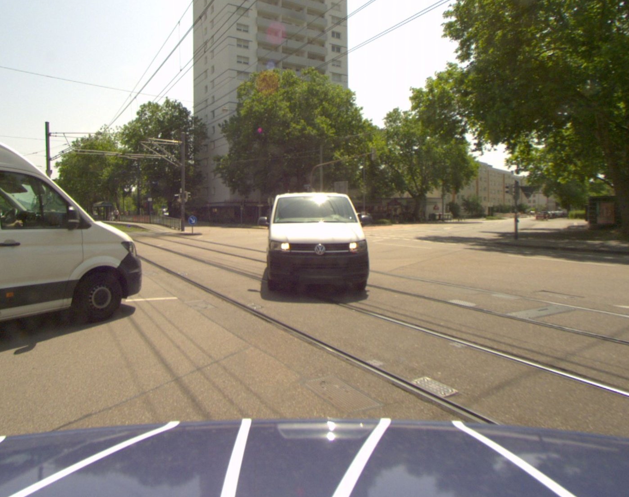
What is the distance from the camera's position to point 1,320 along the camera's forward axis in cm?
428

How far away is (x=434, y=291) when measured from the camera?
8.71 meters

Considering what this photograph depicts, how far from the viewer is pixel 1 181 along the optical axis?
14.0 feet

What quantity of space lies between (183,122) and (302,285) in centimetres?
6364

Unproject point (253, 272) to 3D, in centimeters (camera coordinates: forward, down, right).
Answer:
(1097, 62, -174)

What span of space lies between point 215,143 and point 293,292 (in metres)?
69.0

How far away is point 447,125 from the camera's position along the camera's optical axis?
87.5 ft

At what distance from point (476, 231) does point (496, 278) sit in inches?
987

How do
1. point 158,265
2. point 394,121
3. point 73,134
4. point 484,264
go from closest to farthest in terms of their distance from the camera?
point 158,265 → point 484,264 → point 73,134 → point 394,121

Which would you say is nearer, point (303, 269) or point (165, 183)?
point (303, 269)

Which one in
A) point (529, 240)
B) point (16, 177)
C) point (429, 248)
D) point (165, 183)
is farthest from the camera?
point (165, 183)

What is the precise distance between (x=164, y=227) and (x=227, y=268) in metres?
27.2

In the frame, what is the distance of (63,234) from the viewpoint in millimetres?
4970

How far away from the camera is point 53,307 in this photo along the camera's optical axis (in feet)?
15.7

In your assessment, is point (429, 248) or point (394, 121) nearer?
point (429, 248)

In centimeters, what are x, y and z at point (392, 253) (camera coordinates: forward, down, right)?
(1599, 14, 267)

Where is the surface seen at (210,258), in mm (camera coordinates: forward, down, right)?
(13927, 337, -3733)

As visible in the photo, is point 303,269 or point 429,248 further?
point 429,248

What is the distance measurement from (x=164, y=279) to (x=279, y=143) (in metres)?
41.7

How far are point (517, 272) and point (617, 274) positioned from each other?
7.73 feet

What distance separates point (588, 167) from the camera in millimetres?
46333

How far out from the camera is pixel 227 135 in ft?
202

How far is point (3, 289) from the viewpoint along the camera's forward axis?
4.32 m
